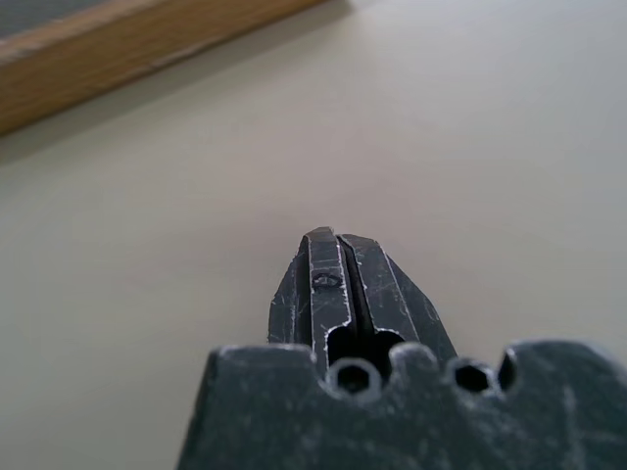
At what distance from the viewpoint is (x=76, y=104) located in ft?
0.476

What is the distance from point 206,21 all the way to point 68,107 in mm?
61

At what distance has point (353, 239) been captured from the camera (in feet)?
0.277

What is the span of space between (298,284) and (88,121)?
0.388 ft

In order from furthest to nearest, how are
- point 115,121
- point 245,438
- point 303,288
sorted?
point 115,121
point 303,288
point 245,438

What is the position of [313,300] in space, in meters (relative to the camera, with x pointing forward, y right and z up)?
(0.067, 0.001, -0.011)

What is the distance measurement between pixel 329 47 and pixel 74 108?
0.326 feet

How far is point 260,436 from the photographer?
39 mm

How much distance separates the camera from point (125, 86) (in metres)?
0.147

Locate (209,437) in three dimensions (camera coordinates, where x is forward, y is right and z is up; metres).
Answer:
(0.039, -0.010, -0.021)

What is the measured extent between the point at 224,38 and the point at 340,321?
13.0 centimetres

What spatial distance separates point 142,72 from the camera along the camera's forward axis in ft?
0.479

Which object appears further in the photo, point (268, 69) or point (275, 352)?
point (268, 69)

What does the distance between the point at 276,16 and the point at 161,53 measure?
4.7 cm

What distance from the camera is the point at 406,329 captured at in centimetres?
6.2

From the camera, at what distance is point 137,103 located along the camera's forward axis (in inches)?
5.67

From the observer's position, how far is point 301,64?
144 mm

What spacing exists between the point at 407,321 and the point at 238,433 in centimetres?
3.4

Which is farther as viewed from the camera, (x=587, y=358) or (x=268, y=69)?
(x=268, y=69)

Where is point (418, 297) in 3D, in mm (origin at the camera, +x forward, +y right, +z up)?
(69, 20, -11)

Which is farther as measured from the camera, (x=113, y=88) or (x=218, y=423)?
(x=113, y=88)

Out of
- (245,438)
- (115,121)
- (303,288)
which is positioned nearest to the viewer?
(245,438)

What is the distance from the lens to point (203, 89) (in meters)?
0.144
